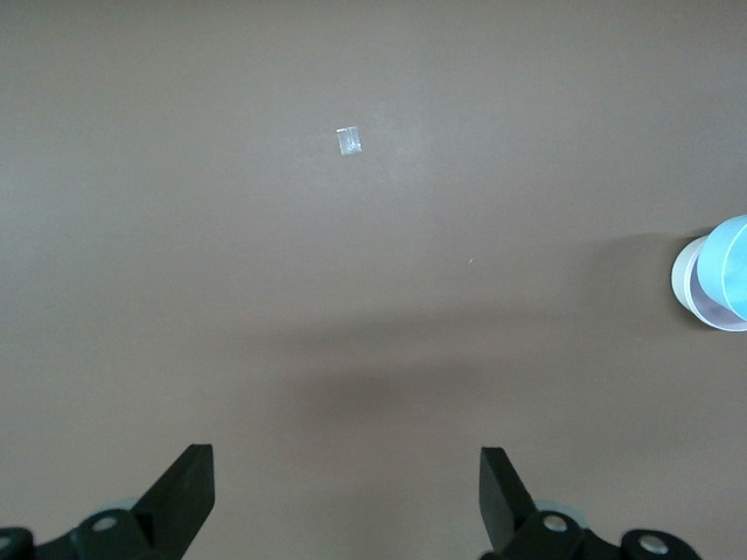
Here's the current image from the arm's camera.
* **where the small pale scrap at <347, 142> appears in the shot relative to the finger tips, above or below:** above
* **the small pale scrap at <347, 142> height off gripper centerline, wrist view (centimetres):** up 20
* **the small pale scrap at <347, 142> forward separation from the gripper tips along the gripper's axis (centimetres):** 39
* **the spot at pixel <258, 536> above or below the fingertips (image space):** below
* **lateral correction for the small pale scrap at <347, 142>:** left
